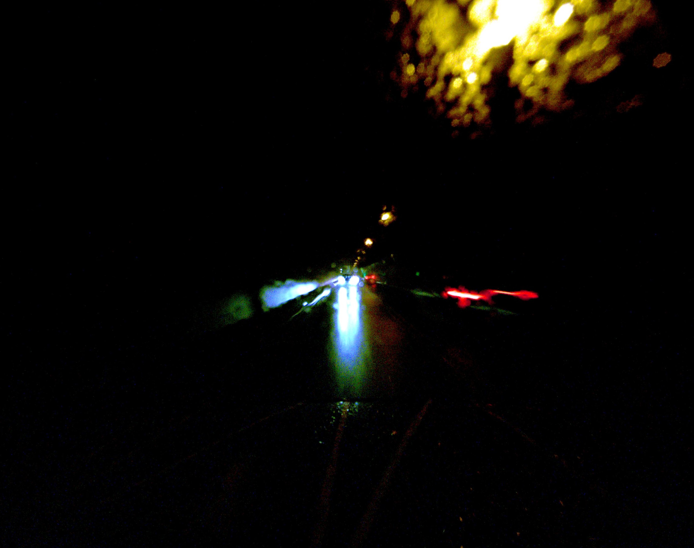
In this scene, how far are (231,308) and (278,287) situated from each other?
4.94 metres

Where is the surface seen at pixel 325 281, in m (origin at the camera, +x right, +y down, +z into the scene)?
(-3.26, 0.61, 34.33)

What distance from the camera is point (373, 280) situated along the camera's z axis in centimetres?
3698

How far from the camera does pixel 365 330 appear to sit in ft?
24.0

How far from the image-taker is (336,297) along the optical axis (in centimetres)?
1796

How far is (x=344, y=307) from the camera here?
1236 cm

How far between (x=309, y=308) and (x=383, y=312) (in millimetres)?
3949

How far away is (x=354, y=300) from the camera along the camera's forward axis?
15924mm

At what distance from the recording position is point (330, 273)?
4474 cm

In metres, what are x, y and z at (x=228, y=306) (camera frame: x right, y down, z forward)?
(-3.40, 0.85, 6.93)

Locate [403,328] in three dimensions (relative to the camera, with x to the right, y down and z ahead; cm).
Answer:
(168, 155, 736)

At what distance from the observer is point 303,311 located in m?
10.9

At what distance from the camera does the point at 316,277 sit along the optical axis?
25.4m

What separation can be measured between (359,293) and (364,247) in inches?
414

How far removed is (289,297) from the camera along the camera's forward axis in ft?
44.0

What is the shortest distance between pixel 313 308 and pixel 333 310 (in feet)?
5.64
